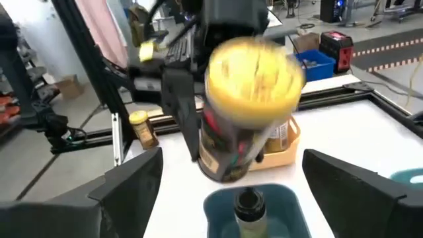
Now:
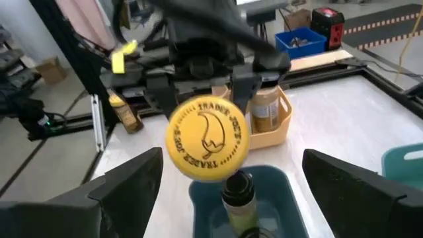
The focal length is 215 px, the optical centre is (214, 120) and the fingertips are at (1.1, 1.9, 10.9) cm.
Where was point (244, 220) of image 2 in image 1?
[255, 236]
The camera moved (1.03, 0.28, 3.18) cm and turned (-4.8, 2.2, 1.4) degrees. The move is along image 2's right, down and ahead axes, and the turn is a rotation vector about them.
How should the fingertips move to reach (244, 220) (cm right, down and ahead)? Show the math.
Match in image 1: (255, 236)
Lens distortion: small
Corrected for the turn = (255, 236) rotated by (4.8, -2.2, -1.4) degrees = (248, 212)
Parallax in y = 212 - 220 = -8 px, too small to triangulate
Estimated depth ≈ 29.3 cm
Right of the camera ≈ 4.1 cm
Down from the camera ≈ 13.8 cm
Offset = (right, down, depth) - fingertips = (4.1, 13.8, 29.3) - (1.1, 1.9, 10.9) = (3.0, 11.9, 18.4) cm
Is that point where the fingertips would close? no
